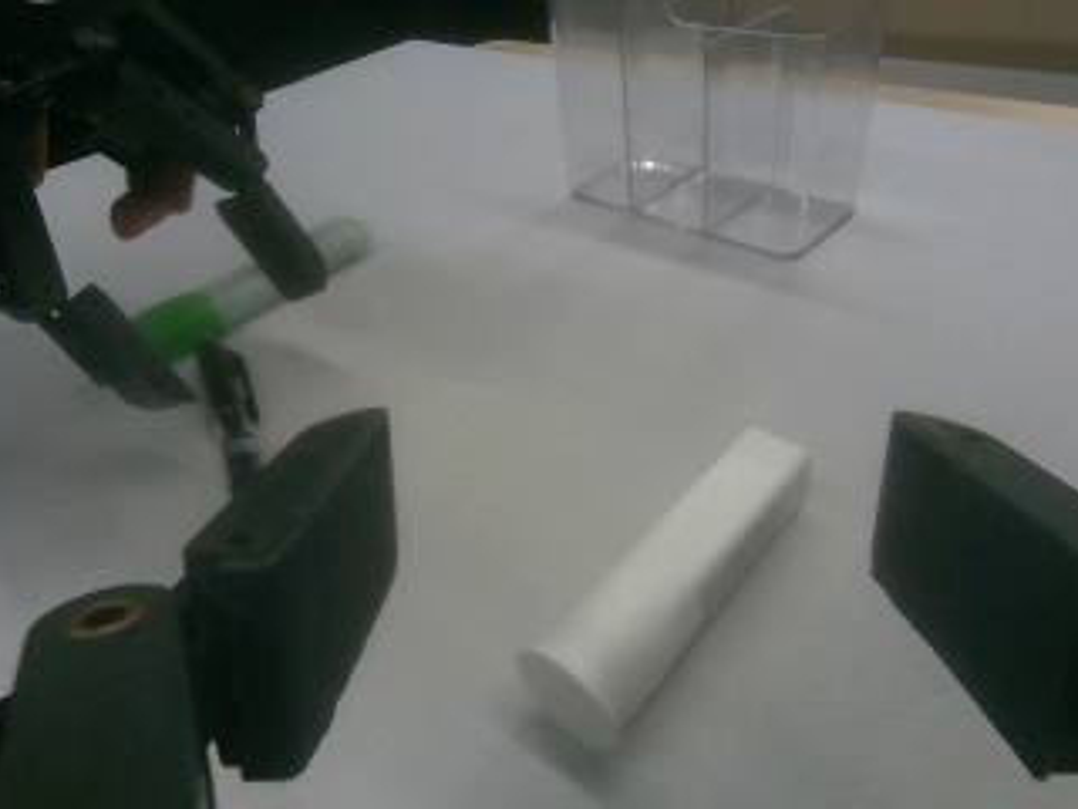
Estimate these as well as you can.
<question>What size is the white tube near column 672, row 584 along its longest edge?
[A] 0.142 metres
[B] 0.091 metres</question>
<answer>B</answer>
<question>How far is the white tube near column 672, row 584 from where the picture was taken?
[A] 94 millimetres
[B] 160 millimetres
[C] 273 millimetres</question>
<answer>B</answer>
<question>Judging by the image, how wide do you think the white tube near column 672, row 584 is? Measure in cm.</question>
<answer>2.3 centimetres</answer>
